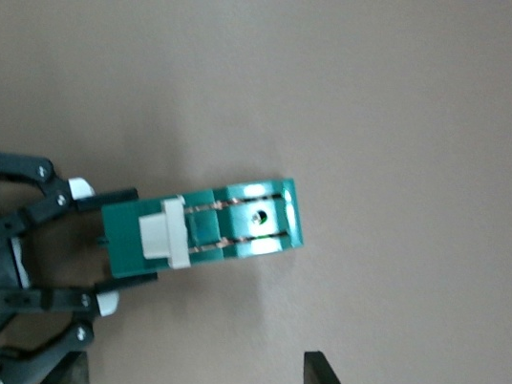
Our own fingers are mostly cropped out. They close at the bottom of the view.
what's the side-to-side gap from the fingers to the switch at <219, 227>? right by 0.010 metres
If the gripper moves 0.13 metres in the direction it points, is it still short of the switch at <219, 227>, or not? no
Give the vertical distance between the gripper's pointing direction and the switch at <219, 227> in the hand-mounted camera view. up by 0.055 metres
